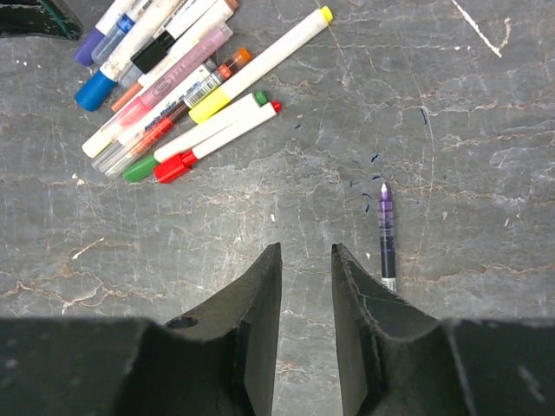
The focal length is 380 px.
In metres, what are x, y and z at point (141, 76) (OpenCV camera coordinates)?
(-0.099, -0.097, 0.284)

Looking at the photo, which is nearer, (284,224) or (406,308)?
(406,308)

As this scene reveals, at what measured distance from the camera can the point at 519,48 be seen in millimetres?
228

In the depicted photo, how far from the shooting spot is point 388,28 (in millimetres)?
249

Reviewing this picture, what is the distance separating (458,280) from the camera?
0.24 m

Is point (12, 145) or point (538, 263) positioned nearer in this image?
point (538, 263)

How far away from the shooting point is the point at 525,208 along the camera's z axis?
0.750 ft

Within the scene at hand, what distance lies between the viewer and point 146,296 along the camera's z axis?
11.81 inches

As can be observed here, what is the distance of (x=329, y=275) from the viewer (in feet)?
0.86

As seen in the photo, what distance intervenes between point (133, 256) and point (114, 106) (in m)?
0.12

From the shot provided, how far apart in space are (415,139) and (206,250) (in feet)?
0.56

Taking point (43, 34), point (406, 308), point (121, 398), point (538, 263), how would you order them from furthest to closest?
point (43, 34)
point (538, 263)
point (406, 308)
point (121, 398)

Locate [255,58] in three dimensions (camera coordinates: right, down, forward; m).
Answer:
(-0.015, -0.105, 0.266)

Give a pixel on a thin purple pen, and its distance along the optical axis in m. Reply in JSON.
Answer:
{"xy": [387, 230], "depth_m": 0.244}

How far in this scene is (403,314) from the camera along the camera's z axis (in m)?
0.08

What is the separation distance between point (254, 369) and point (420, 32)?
0.25m

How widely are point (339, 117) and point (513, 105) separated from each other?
11.4cm

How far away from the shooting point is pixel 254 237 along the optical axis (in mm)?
276
